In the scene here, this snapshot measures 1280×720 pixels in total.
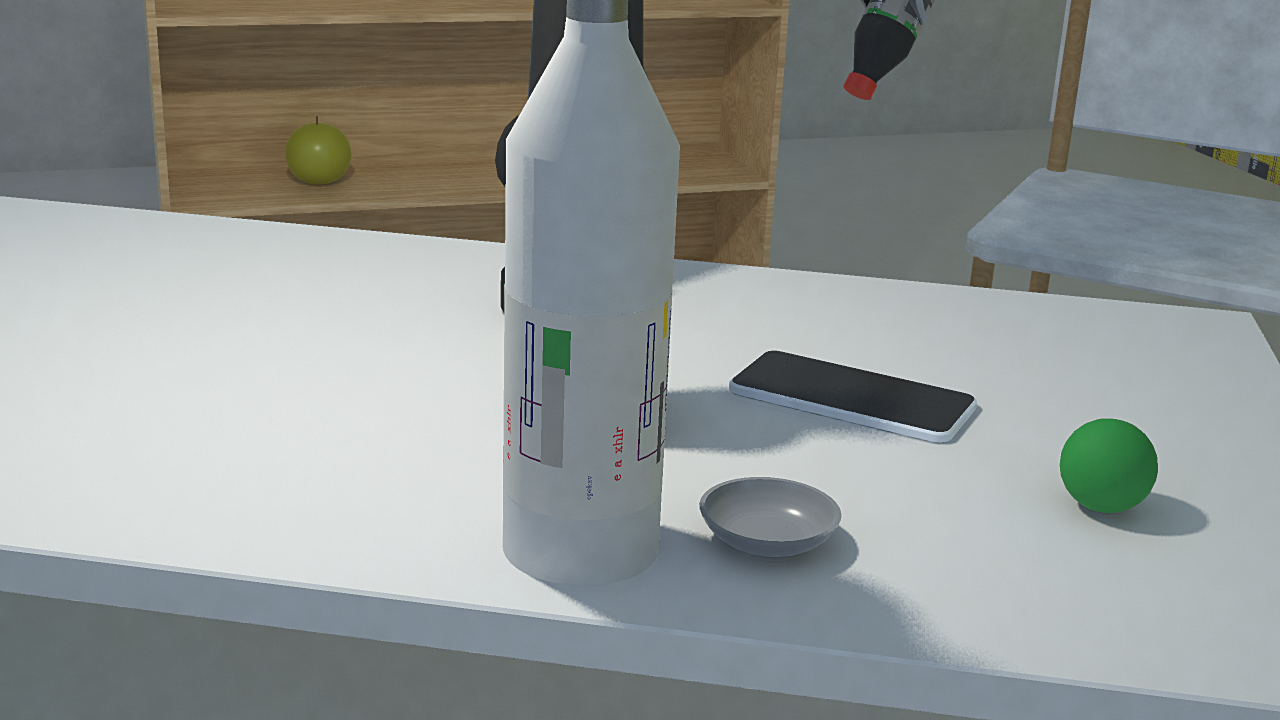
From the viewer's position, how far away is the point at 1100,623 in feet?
2.690

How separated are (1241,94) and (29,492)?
1756 millimetres

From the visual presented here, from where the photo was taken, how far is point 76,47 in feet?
11.776

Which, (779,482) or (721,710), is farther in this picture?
(721,710)

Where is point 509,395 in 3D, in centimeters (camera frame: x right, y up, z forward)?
(-6.9, -1.9, 81.8)

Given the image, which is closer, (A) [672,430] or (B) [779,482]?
(B) [779,482]

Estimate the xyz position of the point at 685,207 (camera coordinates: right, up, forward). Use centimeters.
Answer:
(6.7, 22.5, 228.7)

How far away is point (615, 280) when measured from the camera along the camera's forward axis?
2.524 feet

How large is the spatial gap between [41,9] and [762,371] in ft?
9.674

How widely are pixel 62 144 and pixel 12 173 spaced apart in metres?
0.132

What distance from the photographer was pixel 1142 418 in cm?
107.1

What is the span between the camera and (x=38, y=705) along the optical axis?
1732 millimetres

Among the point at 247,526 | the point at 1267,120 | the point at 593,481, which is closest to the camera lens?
the point at 593,481

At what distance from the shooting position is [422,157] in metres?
2.135

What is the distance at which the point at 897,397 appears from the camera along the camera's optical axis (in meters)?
1.066

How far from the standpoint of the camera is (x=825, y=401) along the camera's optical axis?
1.054 m

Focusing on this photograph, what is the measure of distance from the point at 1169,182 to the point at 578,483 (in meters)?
3.517
